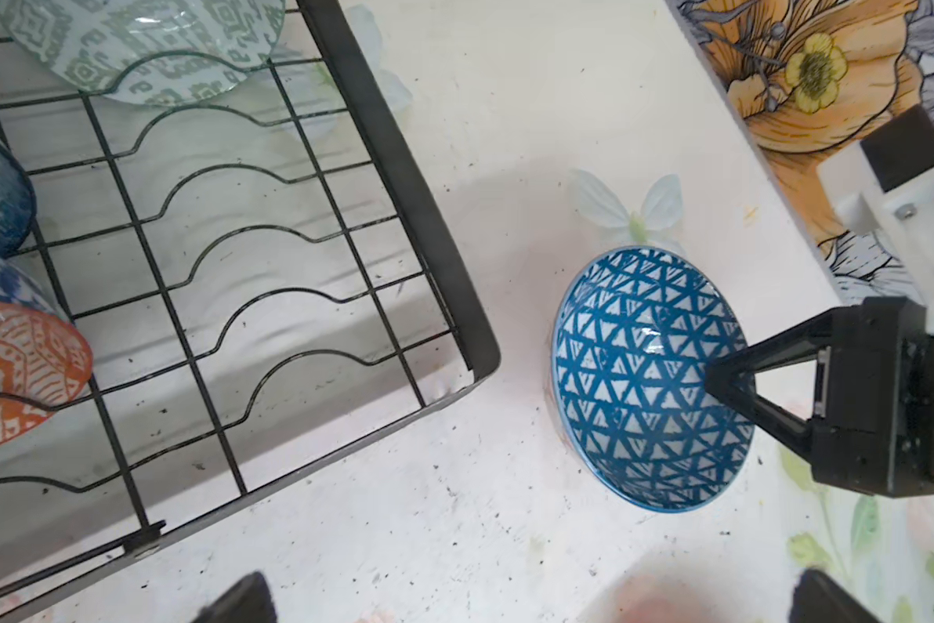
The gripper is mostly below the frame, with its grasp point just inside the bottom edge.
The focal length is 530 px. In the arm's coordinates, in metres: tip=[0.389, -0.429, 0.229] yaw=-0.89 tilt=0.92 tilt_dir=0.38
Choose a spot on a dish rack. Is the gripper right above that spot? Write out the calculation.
Dish rack: at (426, 202)
Spot straight below the gripper: (381, 566)
Offset right in the picture: about -0.004 m
Offset up in the picture: about 0.162 m
Picture right, in the arm's axes = (cos(yaw), sin(yaw)) = (cos(-0.89), sin(-0.89)) = (0.629, -0.777)
Picture up, in the arm's axes = (-sin(yaw), cos(yaw)) = (0.777, 0.629)
Move = offset right * picture right + offset up * picture up = -0.004 * (0.629, -0.777) + 0.162 * (0.777, 0.629) = (0.123, 0.105) m
Target = tip + move = (0.389, -0.429) + (0.123, 0.105) = (0.512, -0.324) m
Distance to move = sqrt(0.123^2 + 0.105^2) = 0.162 m
Lined up (within 0.02 m)? 0.162 >= 0.02, so no
